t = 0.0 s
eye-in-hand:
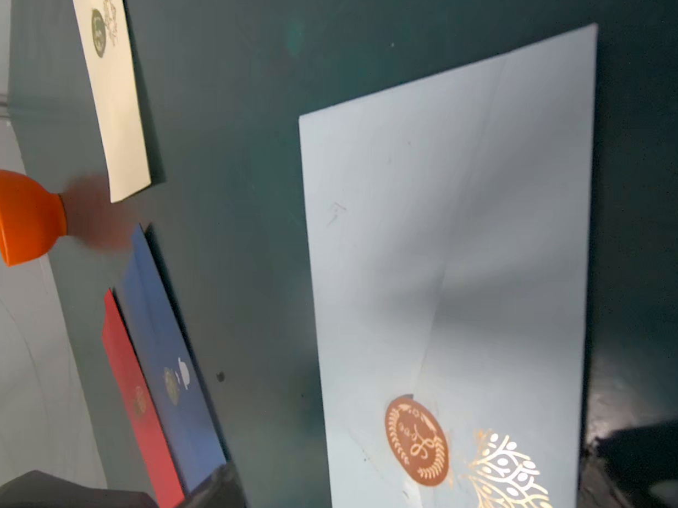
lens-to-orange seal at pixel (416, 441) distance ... 13 cm.
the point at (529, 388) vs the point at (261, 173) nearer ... The point at (529, 388).
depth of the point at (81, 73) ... 39 cm.
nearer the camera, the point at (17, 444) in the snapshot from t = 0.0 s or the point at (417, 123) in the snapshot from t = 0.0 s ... The point at (417, 123) in the snapshot from t = 0.0 s.
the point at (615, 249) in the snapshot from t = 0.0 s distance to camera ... 7 cm.
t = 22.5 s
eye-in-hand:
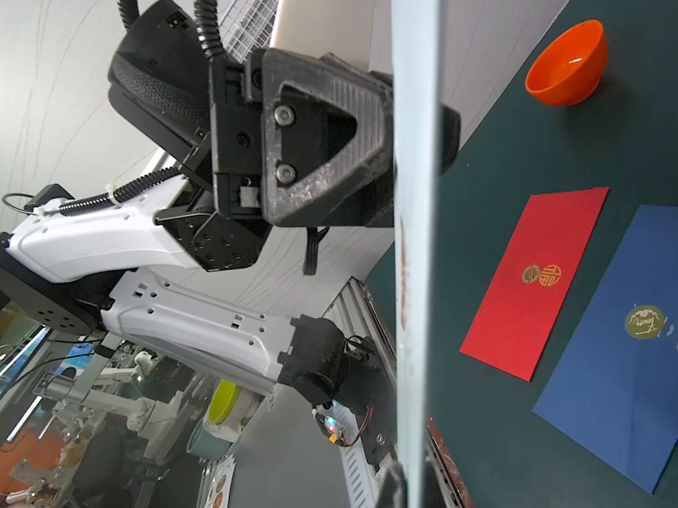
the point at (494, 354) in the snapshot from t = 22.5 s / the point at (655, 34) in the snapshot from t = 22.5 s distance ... 44 cm.
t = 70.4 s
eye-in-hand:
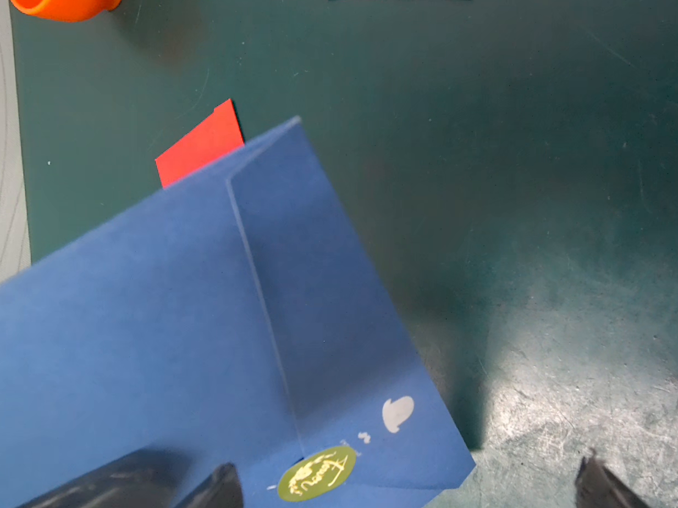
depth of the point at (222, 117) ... 34 cm.
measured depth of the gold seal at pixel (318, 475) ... 14 cm.
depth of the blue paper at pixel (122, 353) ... 9 cm.
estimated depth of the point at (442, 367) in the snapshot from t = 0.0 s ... 11 cm.
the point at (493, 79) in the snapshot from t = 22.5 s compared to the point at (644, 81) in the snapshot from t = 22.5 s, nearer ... The point at (644, 81) in the snapshot from t = 22.5 s.
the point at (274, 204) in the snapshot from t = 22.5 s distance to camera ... 17 cm.
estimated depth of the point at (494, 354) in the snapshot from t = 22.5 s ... 38 cm.
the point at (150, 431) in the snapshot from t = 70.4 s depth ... 10 cm.
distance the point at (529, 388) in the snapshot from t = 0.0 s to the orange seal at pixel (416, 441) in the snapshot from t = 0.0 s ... 5 cm.
